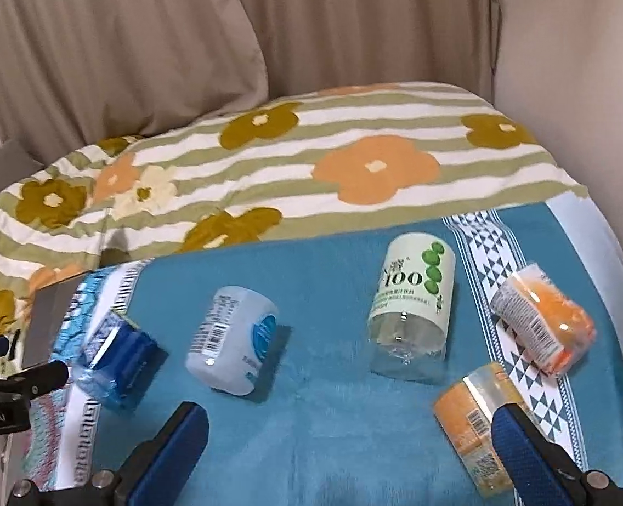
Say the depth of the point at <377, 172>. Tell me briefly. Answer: It's roughly 75.9 cm from the lens.
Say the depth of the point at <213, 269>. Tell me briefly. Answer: It's roughly 38.6 cm from the lens.
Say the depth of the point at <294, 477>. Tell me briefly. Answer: It's roughly 21.2 cm from the lens.
